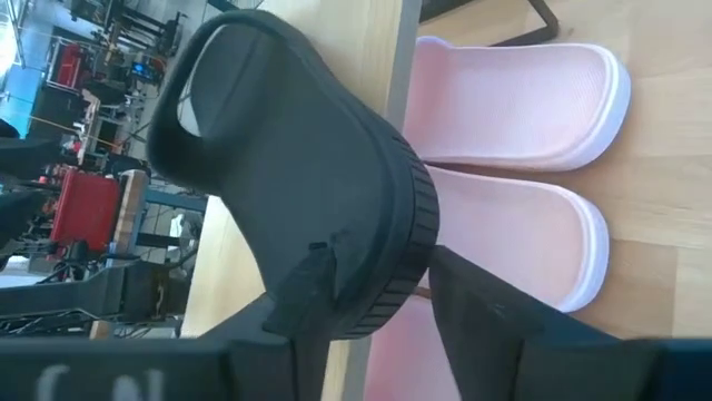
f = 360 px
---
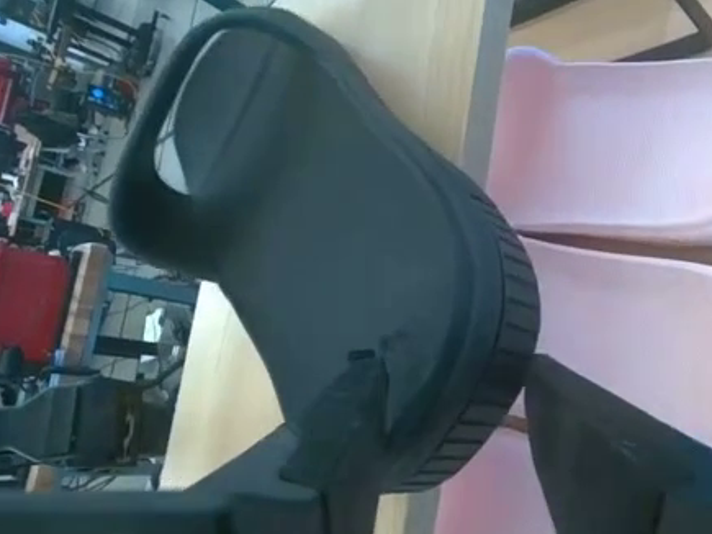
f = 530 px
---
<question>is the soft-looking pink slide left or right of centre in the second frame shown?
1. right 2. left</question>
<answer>1</answer>
